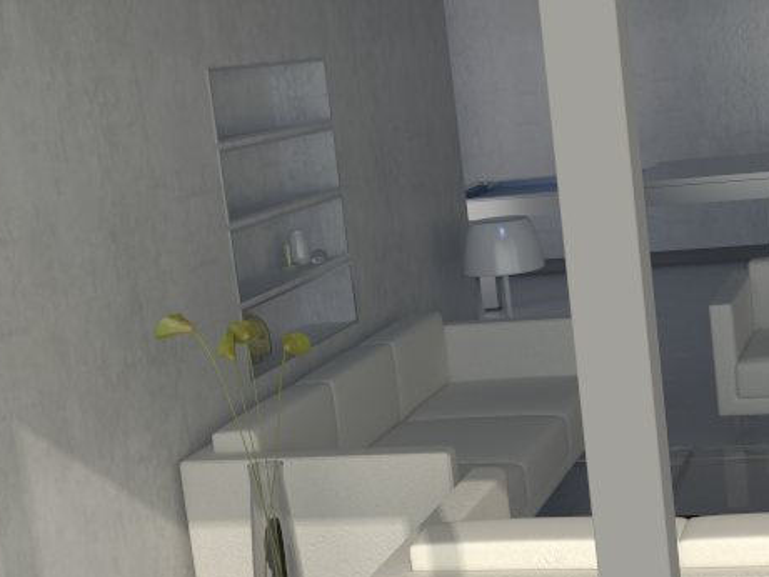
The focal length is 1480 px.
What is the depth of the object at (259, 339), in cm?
494.4
